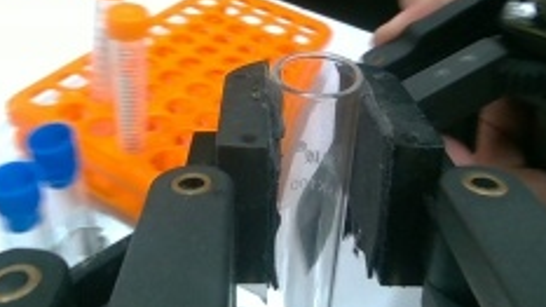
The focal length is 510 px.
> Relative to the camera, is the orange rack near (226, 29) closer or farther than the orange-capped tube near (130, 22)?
farther
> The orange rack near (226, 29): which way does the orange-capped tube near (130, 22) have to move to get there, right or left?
right
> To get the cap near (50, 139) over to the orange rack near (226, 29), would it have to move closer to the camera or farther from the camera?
farther
